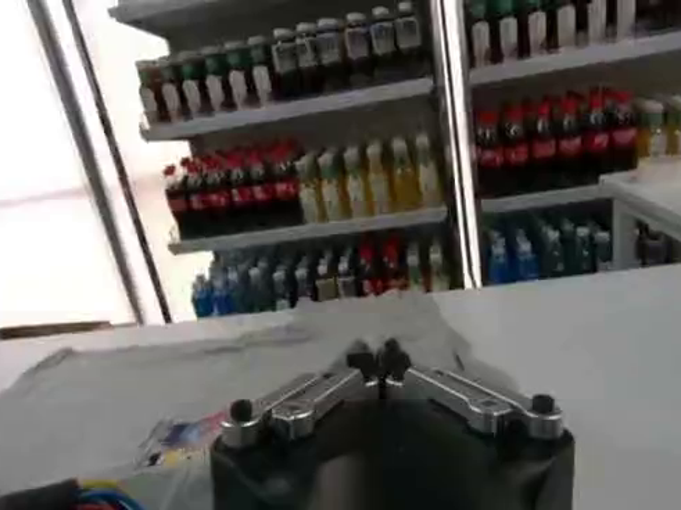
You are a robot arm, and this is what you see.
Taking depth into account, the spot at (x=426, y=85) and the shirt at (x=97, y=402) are 1.09 m apart.
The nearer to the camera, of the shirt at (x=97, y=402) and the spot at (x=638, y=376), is the spot at (x=638, y=376).
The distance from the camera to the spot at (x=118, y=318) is 2.42 m.
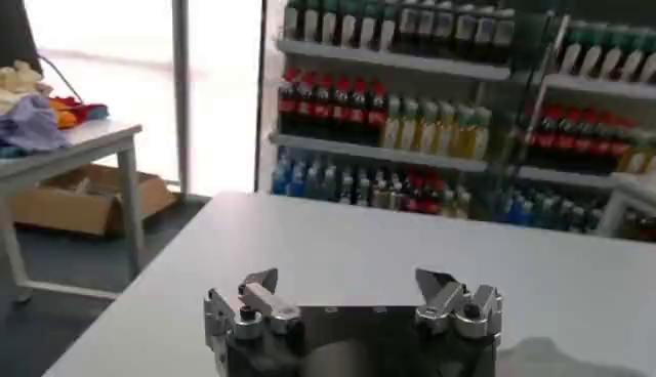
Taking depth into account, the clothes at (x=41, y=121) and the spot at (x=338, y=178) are 0.98 m apart.
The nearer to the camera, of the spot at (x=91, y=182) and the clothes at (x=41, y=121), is the clothes at (x=41, y=121).
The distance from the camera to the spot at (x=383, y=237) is 0.54 m.
